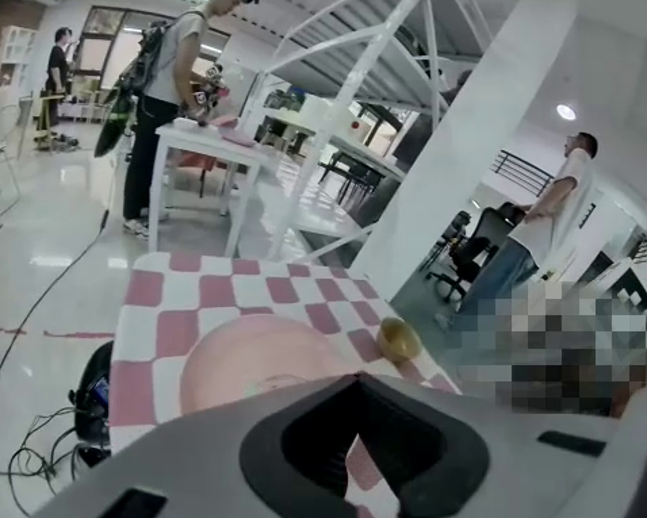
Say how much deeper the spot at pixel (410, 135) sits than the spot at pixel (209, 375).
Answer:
Around 3.4 feet deeper.
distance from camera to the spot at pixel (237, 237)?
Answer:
I'd say 4.5 feet.
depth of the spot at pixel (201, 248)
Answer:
The spot at pixel (201, 248) sits about 4.7 feet away.
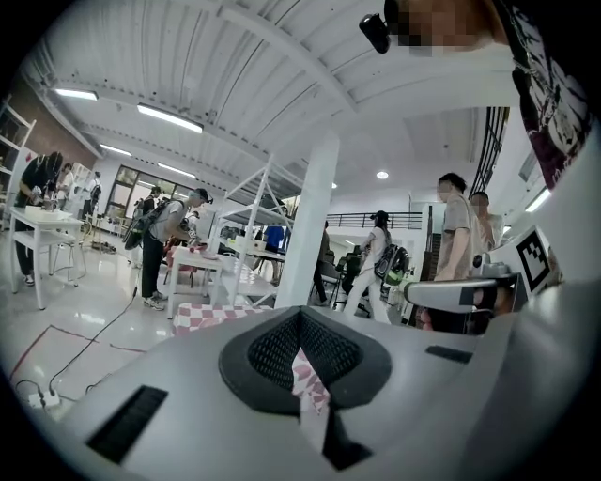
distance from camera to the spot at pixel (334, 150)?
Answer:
I'd say 5.1 feet.
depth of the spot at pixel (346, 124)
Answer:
The spot at pixel (346, 124) sits about 4.5 feet away.
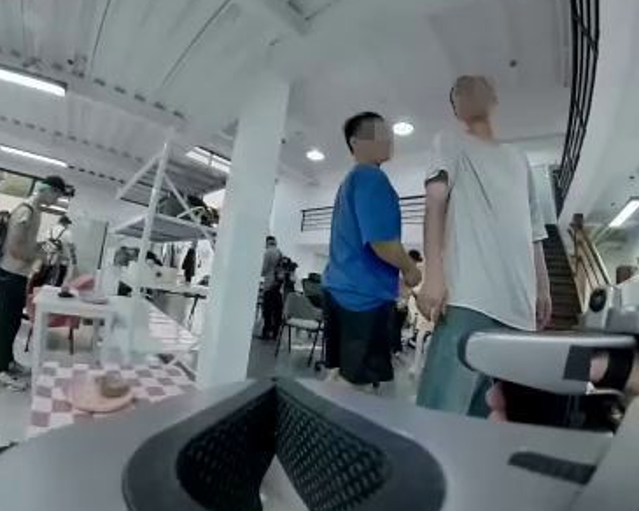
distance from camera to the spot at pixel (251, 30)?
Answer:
I'd say 5.1 feet.
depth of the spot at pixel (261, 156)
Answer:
The spot at pixel (261, 156) sits about 5.4 feet away.
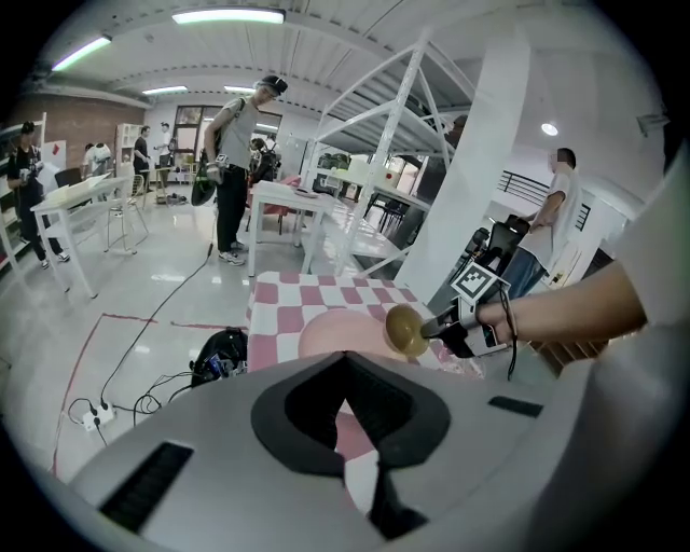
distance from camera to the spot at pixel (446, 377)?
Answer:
I'd say 0.2 feet.
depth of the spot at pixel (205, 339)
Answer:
The spot at pixel (205, 339) sits about 2.6 feet away.
